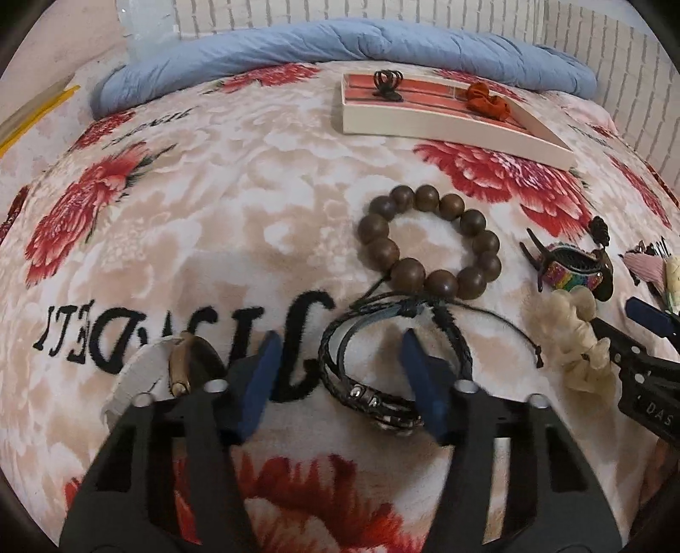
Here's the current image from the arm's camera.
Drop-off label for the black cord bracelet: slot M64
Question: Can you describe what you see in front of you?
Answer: I see a cream and beige surface covered in fabric with red flowers and black lettering, with a brown bead bracelet and a black braided cord bracelet lying on it. A shallow box holding a few small items sits towards the back, in front of a long blue padded roll. More small items, including a cream scrunchie-like one, lie on the right, and my dark gripper fingers are in the foreground.

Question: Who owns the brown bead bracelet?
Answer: I can't tell from the photo.

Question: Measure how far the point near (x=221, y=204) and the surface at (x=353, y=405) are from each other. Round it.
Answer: 17 cm.

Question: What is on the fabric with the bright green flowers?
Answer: The flowers on the fabric are red, not green, and bracelets and other small accessories are lying on it.

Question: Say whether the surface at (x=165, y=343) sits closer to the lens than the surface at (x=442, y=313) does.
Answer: Yes.

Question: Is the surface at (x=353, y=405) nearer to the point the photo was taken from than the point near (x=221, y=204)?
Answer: Yes.

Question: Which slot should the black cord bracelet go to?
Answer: Slot M64

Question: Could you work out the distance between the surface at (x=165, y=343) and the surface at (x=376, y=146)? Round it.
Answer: 24 cm.

